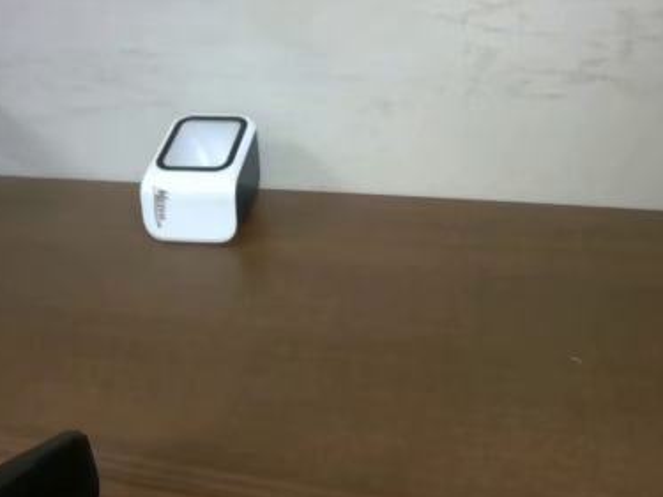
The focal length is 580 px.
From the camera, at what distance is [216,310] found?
446 millimetres

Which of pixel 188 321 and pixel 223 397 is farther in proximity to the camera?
pixel 188 321

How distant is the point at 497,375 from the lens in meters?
0.363

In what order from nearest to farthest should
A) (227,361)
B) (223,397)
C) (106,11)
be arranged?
(223,397) → (227,361) → (106,11)

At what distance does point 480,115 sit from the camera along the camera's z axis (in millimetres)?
571

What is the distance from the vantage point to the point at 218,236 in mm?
538

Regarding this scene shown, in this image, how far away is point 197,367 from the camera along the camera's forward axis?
38.9 cm

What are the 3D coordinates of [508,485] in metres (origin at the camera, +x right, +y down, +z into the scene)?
(0.092, 0.123, 0.289)

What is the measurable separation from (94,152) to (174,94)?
13.1cm

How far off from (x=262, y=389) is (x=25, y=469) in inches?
11.38

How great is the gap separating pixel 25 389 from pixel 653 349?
416mm

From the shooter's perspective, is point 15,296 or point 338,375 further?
point 15,296

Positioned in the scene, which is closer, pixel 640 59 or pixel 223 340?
pixel 223 340

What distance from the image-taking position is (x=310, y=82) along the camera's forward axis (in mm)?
594

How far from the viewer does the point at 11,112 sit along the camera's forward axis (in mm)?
688

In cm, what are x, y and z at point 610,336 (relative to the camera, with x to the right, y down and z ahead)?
(20.0, 6.3, 39.3)

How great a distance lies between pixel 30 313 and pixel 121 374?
0.386 feet

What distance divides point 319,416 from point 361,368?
1.95 inches

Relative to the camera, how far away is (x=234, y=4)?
1.884 ft

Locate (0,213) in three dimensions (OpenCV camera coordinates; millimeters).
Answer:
(-343, -37, 626)

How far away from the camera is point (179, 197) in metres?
0.526

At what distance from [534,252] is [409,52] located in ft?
0.749

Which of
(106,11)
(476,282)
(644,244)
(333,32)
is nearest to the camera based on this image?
(476,282)
